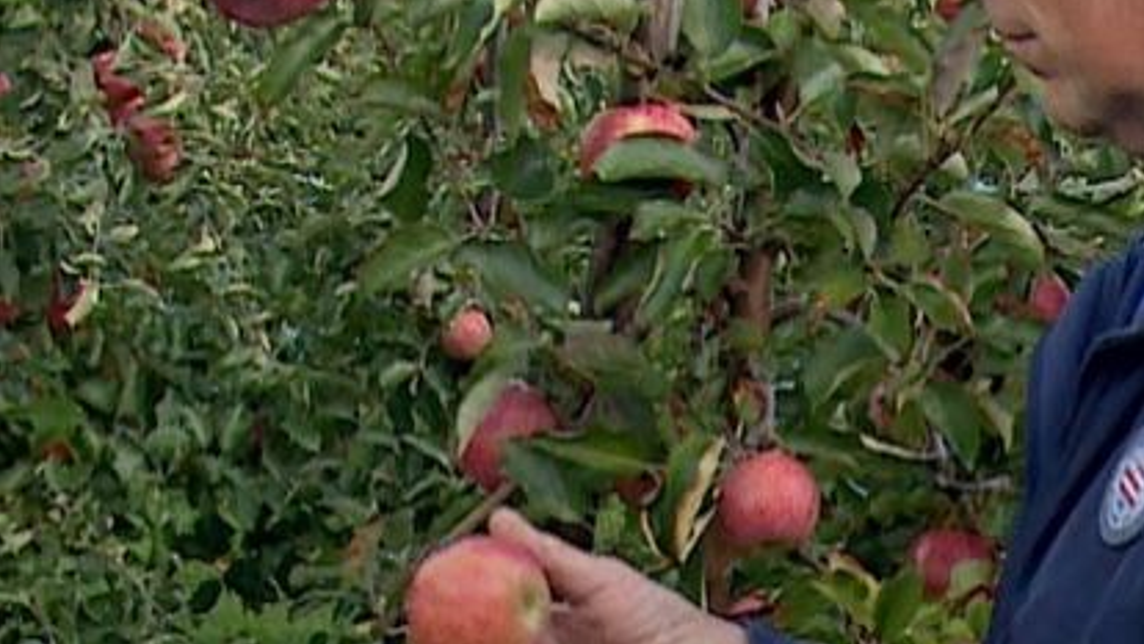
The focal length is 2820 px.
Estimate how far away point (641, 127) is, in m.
2.021
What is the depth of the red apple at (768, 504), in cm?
206.1
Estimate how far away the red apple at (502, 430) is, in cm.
211.7
